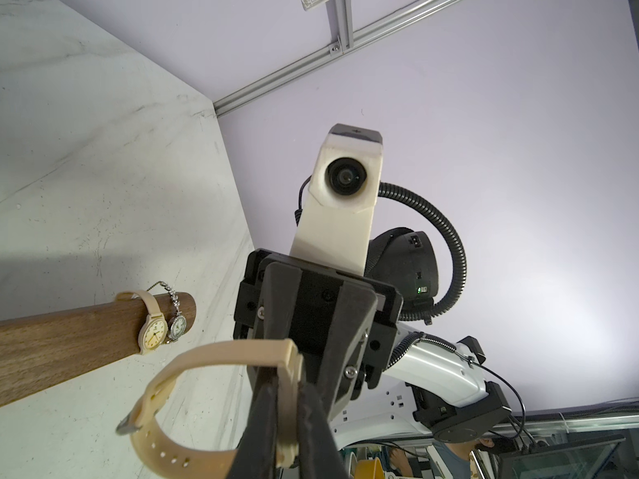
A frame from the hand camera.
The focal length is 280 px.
Left or right: where is the beige watch at 155,326 relative to the jaws?
Options: left | right
left
How far in the gripper's pointing direction does the beige watch at 155,326 lie beyond the fingertips?
Options: 154 mm | 108 mm
154 mm
